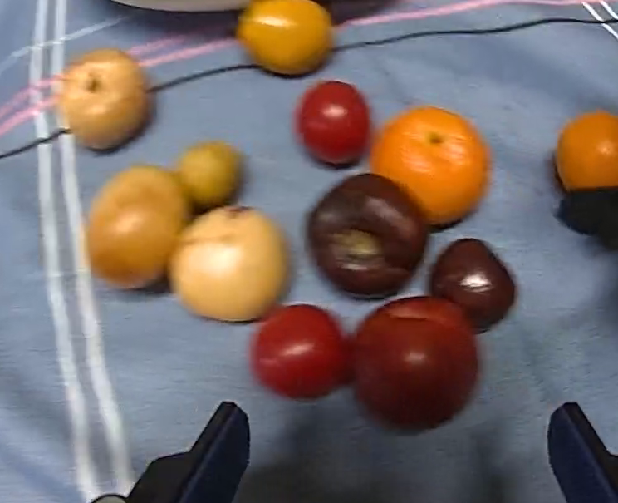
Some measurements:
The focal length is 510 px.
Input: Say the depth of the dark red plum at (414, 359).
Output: 13.8 cm
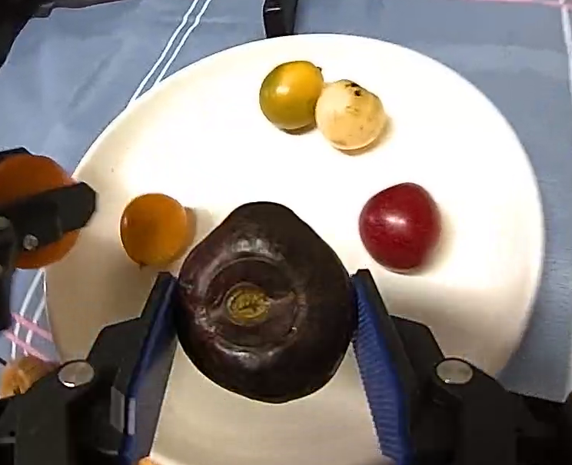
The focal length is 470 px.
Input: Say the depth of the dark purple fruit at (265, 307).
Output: 10.5 cm
